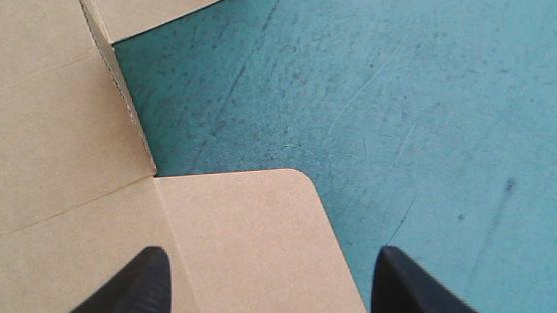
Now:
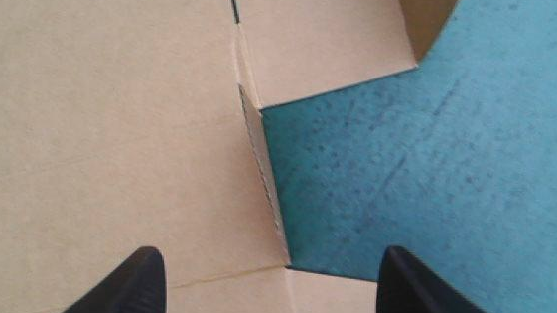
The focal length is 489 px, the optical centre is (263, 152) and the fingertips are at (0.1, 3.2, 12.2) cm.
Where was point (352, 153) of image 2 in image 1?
[201, 70]
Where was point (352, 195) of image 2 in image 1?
[205, 105]
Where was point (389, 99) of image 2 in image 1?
[225, 20]
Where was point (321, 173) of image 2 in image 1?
[175, 91]
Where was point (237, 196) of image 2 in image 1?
[100, 123]
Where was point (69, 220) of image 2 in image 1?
out of view
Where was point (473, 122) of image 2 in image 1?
[293, 30]
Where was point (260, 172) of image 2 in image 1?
[121, 97]
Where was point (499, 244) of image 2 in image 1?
[324, 122]
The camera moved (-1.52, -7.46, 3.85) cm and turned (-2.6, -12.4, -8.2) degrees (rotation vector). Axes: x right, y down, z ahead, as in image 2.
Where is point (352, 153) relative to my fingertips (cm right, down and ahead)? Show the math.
Match in image 1: (201, 70)
Lens distortion: small
Corrected for the turn = (201, 70) rotated by (2.6, 12.4, 8.2) degrees = (321, 47)
Parallax in y = 47 − 153 = -106 px
Pixels from centre = 47 − 152 = -105 px
Depth = (focal length × move down − pixels from centre × move ahead) / parallax = (489 × (-7.46) − (-105) × 3.85) / (-106) = (-3647.94 − (-404.25)) / (-106) = -3243.69 / (-106) = 30.6 cm
Right of the camera = (x − centre x) × depth / focal length = (352 − 263) × 30.6 / 489 = 5.6 cm
Down from the camera = (y − centre y) × depth / focal length = (153 − 152) × 30.6 / 489 = 0.1 cm
Offset = (right, down, depth) − fingertips = (5.6, 0.1, 30.6) − (0.1, 3.2, 12.2) = (5.5, -3.1, 18.4) cm
Between the fingers? no
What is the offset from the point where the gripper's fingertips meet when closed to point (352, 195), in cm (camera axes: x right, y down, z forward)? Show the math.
Match in image 1: (205, 105)
Lens distortion: small
Corrected for the turn = (205, 105) rotated by (2.6, 12.4, 8.2) degrees = (320, 82)
Parallax in y = 82 − 195 = -113 px
Pixels from centre = 82 − 152 = -70 px
Depth = (focal length × move down − pixels from centre × move ahead) / parallax = (489 × (-7.46) − (-70) × 3.85) / (-113) = (-3647.94 − (-269.5)) / (-113) = -3378.44 / (-113) = 29.9 cm
Right of the camera = (x − centre x) × depth / focal length = (352 − 263) × 29.9 / 489 = 5.4 cm
Down from the camera = (y − centre y) × depth / focal length = (195 − 152) × 29.9 / 489 = 2.6 cm
Offset = (right, down, depth) − fingertips = (5.4, 2.6, 29.9) − (0.1, 3.2, 12.2) = (5.3, -0.6, 17.7) cm
Between the fingers? no
